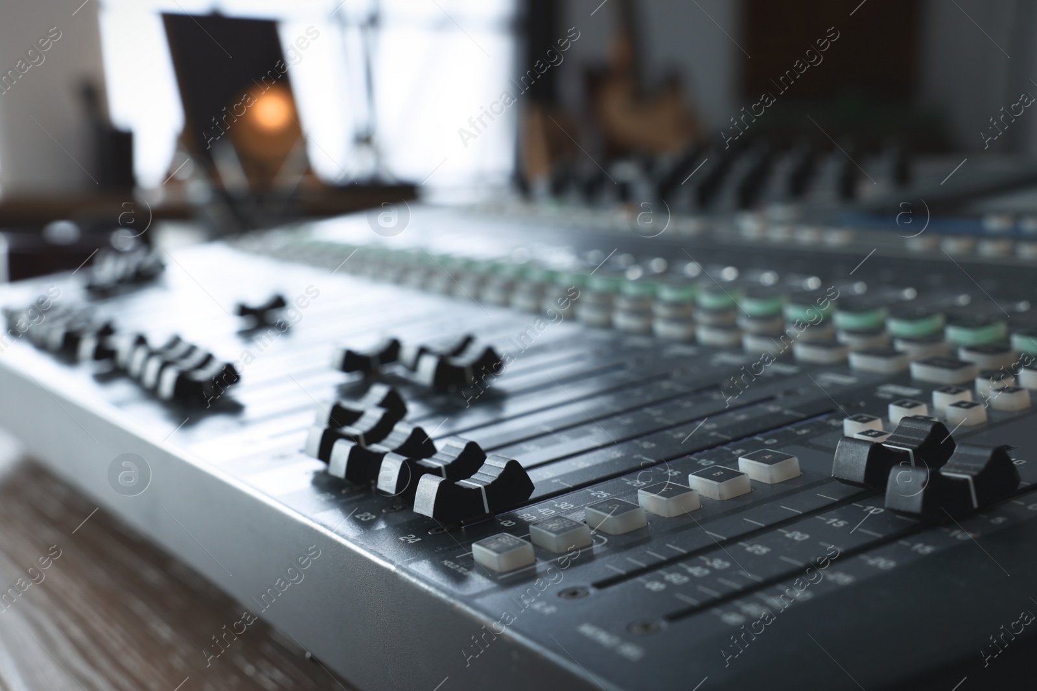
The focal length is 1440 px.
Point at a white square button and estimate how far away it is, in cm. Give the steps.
Pixel: (720, 482)
Opposite edges: (687, 478), (752, 488)
Apparent span = sqrt((752 - 687)^2 + (488 - 478)^2) = 66 px
True span: about 1.2 cm
Depth = focal length * true span / apparent span = 1440 * 1.2 / 66 = 26.2 cm
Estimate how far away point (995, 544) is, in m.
0.230
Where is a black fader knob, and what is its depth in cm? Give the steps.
Pixel: (954, 484)
Opposite edges: (886, 500), (1015, 468)
Apparent span = sqrt((1015 - 886)^2 + (500 - 468)^2) = 133 px
True span: about 2.2 cm
Depth = focal length * true span / apparent span = 1440 * 2.2 / 133 = 23.8 cm
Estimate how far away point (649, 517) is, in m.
0.251
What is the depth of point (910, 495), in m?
0.239
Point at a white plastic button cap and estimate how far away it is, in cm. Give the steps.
Pixel: (943, 370)
Opposite edges: (910, 369), (978, 372)
Apparent span = sqrt((978 - 910)^2 + (372 - 369)^2) = 68 px
True span: about 1.4 cm
Depth = focal length * true span / apparent span = 1440 * 1.4 / 68 = 29.6 cm
